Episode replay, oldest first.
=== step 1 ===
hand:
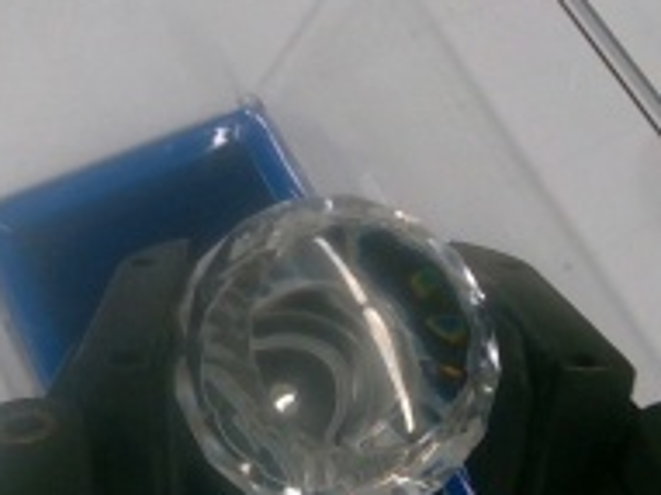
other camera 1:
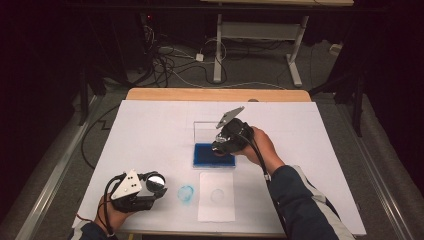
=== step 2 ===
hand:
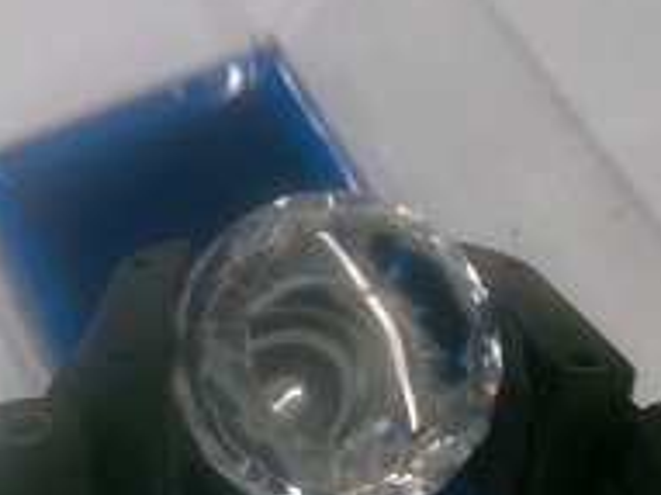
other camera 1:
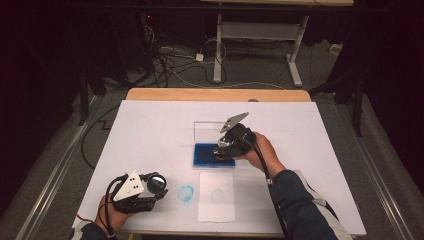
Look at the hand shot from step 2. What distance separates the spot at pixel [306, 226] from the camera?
around 9.3 cm

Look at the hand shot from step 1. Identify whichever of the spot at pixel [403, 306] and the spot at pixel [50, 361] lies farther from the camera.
the spot at pixel [50, 361]

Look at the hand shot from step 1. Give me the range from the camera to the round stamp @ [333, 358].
around 9.1 cm

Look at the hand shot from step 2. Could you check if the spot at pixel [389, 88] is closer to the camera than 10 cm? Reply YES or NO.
NO

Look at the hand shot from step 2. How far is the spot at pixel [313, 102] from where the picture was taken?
around 19.1 cm

